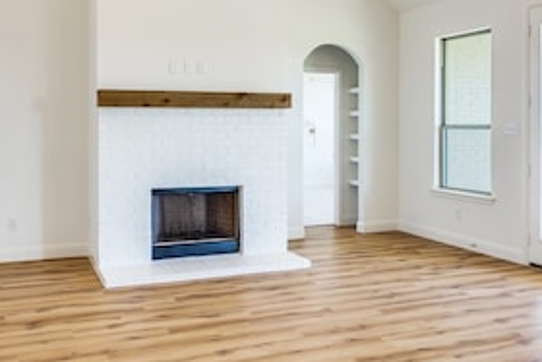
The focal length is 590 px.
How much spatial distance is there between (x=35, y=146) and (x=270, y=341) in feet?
10.5

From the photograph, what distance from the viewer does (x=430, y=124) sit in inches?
266

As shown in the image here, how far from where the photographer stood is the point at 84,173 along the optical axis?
5.74m

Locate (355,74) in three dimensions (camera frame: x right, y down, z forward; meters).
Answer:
(1.07, -1.37, 7.48)

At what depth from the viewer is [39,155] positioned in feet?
18.3

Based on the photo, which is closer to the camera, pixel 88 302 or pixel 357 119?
pixel 88 302

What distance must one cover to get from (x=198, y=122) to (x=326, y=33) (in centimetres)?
227

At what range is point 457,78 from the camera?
6501 mm

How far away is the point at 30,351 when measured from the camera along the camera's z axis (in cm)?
347

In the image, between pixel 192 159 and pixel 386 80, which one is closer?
pixel 192 159

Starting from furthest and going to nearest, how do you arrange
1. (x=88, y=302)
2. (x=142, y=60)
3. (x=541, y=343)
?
1. (x=142, y=60)
2. (x=88, y=302)
3. (x=541, y=343)

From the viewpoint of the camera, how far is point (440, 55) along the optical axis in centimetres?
666

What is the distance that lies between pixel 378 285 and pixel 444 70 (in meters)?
2.97

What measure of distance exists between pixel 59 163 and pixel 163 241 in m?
1.27

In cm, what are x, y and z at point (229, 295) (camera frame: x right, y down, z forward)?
(-32, 85, 461)

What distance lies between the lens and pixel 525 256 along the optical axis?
566 cm

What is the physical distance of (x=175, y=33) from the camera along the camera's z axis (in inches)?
206

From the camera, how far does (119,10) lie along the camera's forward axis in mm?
5009

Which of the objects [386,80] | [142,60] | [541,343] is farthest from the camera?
[386,80]

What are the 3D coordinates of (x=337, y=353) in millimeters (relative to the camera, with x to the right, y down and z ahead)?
(375, 963, 3476)

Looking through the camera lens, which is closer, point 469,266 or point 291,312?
point 291,312

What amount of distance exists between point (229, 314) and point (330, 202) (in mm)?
3910

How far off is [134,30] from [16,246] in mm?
2323
